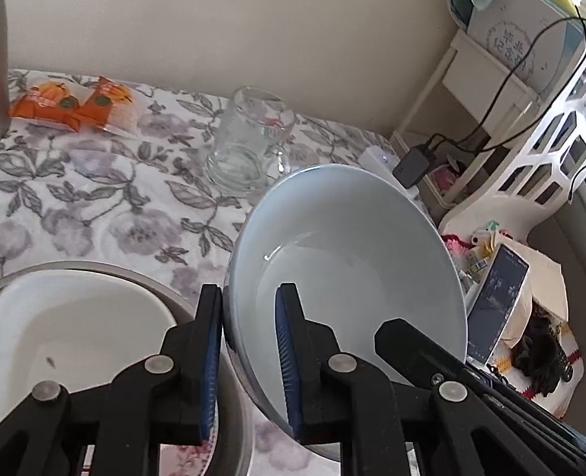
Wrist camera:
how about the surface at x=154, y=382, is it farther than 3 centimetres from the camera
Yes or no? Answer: yes
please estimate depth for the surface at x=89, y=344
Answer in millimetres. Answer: 208 millimetres
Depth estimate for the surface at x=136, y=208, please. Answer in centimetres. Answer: 37.1 centimetres
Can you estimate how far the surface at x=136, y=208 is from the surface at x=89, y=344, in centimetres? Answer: 19.7 centimetres
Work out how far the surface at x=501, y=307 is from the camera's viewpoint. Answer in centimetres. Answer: 45.4 centimetres
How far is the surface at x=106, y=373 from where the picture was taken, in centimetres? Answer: 20.8 centimetres
